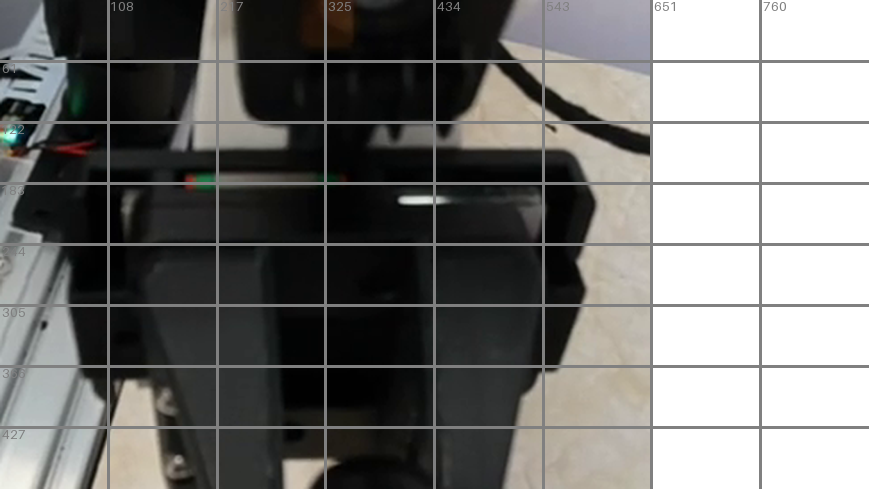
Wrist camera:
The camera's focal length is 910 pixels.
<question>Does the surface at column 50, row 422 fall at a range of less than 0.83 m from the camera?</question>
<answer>yes</answer>
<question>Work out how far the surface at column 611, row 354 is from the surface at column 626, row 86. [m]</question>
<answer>0.250</answer>
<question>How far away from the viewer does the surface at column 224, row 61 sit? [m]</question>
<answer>0.155</answer>
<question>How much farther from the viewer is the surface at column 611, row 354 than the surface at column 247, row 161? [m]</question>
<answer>0.333</answer>
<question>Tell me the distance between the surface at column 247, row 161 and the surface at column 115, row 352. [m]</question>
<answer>0.047</answer>
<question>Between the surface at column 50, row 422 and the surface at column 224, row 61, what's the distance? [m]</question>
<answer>0.300</answer>
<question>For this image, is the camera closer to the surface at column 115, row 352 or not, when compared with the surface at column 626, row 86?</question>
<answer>yes</answer>
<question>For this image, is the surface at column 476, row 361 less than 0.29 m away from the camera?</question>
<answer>yes</answer>
